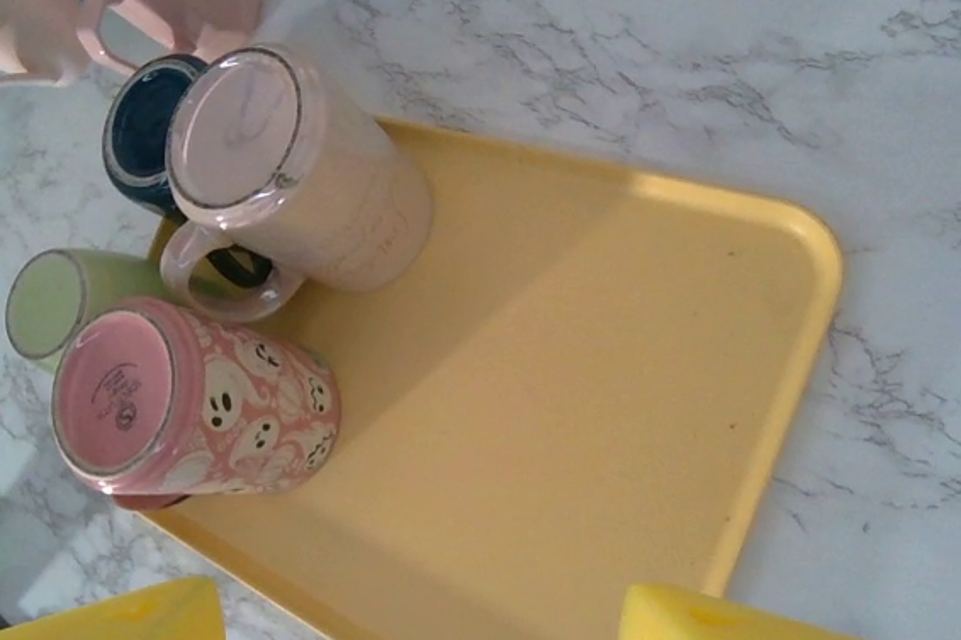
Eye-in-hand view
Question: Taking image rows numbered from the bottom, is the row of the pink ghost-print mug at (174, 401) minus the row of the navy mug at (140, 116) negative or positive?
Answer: negative

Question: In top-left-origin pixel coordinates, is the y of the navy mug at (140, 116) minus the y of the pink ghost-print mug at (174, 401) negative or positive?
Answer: negative

